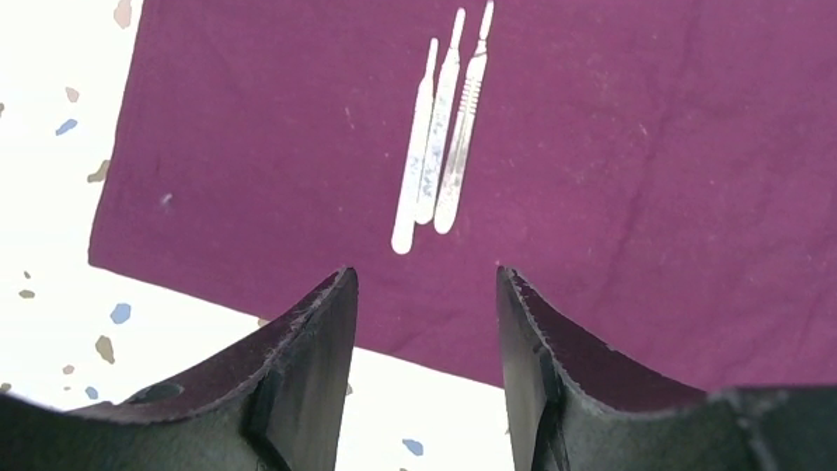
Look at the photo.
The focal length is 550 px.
Input: How far is the thin silver instrument at (450, 191) in front of your fingers, counting only the direction they point?
Output: about 13.0 centimetres
Input: Relative to my fingertips, how far to the side is the thin silver instrument at (450, 191)?
Output: 0.5 centimetres to the right
